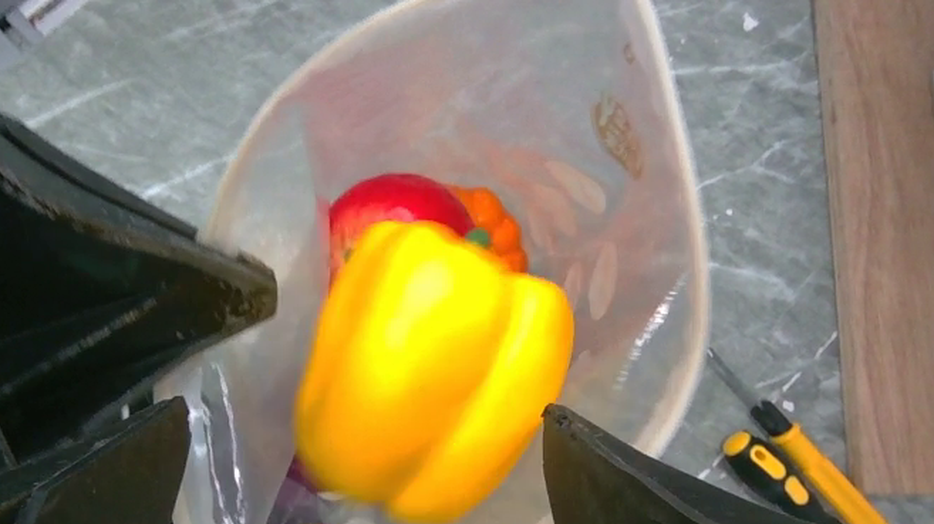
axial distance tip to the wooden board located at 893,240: 21 centimeters.
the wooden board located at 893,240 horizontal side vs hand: Right.
